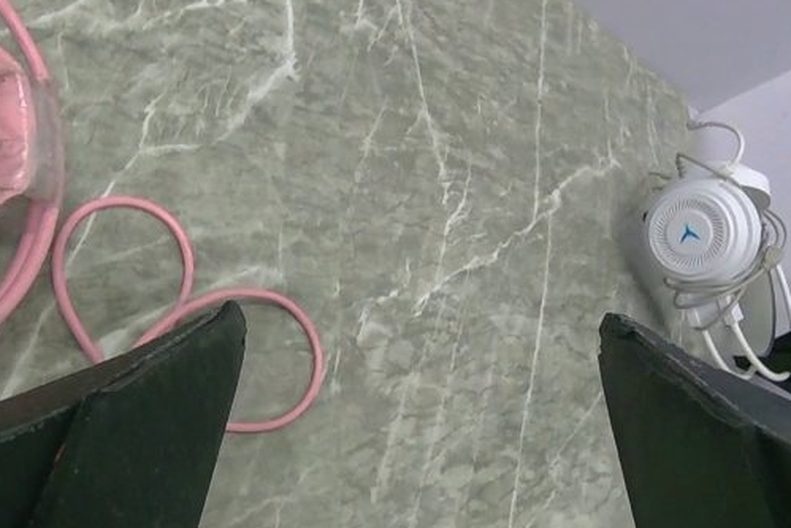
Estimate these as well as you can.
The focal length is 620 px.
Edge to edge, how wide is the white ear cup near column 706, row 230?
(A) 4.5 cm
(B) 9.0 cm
(B) 9.0 cm
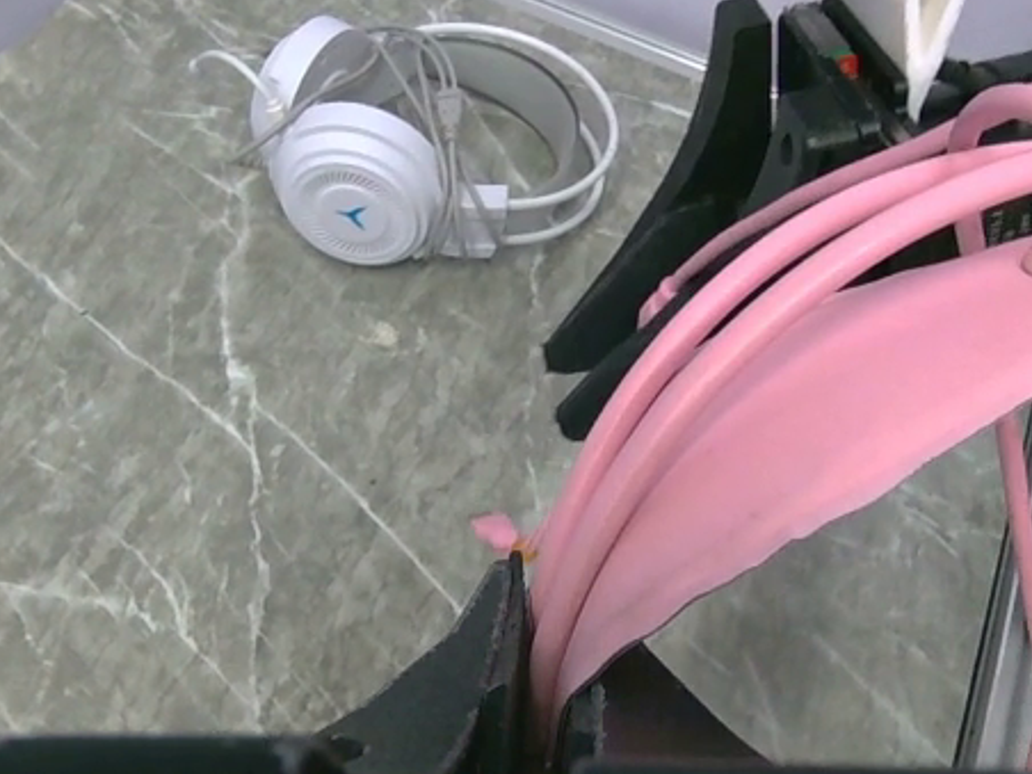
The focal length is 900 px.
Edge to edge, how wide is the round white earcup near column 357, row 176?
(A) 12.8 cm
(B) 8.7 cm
(B) 8.7 cm
